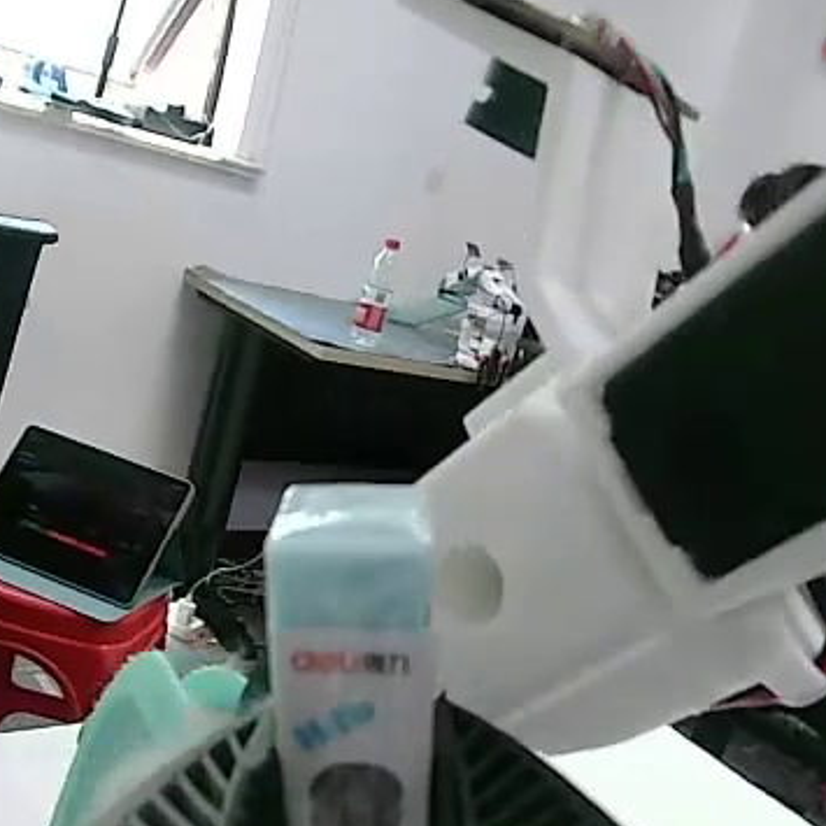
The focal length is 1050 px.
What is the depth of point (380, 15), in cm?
218.1
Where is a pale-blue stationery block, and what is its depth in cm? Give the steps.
Location: (354, 638)
Edge pixels: (281, 758), (432, 752)
Apparent size = sqrt((432 - 281)**2 + (758 - 752)**2) = 151 px
Real size ~ 1.7 cm
Depth = focal length * real size / apparent size = 1050 * 1.7 / 151 = 11.8 cm
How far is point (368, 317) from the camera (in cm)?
213.9
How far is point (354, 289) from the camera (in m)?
2.375
